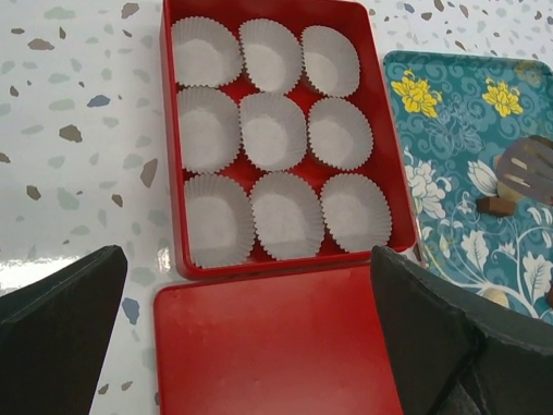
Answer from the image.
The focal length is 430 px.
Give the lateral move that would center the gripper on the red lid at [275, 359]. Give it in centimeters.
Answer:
1.4 to the right
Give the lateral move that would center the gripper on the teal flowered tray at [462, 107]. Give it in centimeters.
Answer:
24.1 to the right
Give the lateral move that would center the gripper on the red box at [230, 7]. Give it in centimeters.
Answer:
2.7 to the left
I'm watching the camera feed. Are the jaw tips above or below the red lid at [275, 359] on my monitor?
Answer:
above
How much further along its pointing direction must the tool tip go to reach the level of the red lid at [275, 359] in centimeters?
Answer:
4.9
